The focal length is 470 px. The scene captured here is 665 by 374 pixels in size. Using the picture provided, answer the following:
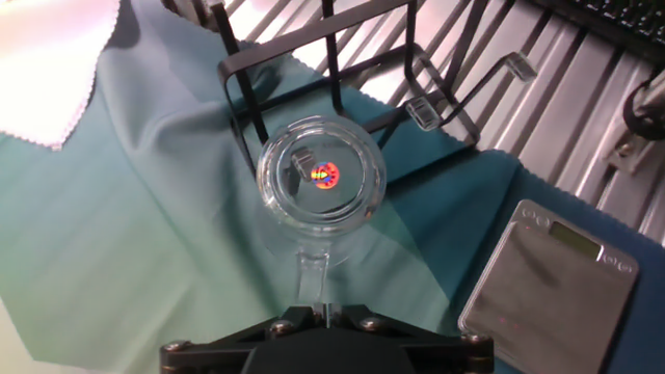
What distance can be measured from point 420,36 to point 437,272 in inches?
9.61

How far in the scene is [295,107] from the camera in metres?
0.444

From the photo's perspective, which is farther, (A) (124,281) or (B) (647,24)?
(B) (647,24)

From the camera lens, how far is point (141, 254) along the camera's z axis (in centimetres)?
39.0

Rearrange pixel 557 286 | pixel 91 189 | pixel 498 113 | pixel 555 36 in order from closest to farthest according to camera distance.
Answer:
pixel 557 286, pixel 91 189, pixel 498 113, pixel 555 36

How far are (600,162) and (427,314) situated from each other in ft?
0.712

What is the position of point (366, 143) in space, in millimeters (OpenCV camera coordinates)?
(17, -22, 268)

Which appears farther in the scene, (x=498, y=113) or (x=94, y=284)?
(x=498, y=113)

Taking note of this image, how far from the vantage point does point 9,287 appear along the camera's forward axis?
378 mm

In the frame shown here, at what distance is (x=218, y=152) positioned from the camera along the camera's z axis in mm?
415

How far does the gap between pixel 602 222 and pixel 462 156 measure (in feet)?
0.423

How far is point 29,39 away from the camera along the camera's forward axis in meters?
0.462

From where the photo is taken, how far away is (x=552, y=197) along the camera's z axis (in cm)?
41.2

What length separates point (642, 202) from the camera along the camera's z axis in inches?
16.39

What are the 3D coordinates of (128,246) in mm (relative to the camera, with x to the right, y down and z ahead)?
(-173, 53, 393)

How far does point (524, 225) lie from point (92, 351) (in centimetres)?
35.6

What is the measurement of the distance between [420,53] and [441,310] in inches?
9.73

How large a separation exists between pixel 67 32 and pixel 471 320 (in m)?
0.455

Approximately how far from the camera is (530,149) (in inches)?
17.11

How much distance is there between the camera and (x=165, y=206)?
1.261 feet

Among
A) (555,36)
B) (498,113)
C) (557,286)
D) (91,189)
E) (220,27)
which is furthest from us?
(555,36)

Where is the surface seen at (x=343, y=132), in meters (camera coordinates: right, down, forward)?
(0.004, -0.029, 0.270)
